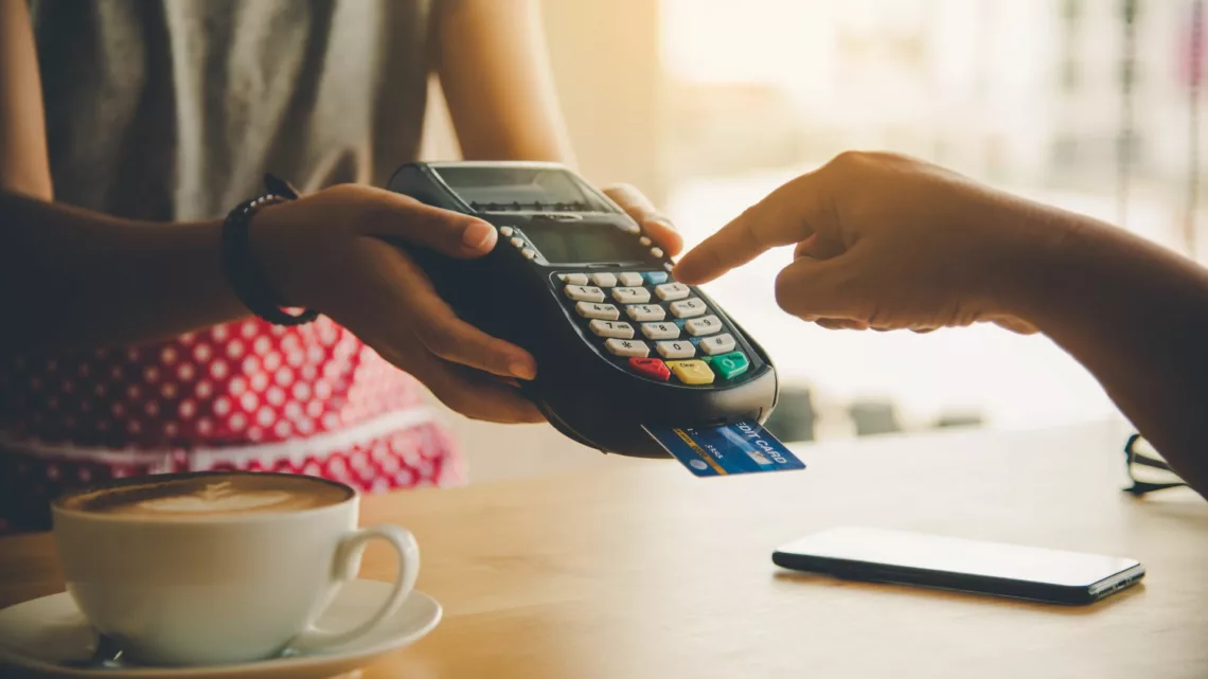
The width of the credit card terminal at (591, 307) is 8 cm.
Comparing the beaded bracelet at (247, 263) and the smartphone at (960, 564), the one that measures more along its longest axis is the smartphone.
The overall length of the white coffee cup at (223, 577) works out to 12 cm.
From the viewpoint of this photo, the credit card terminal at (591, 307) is 73 cm away.
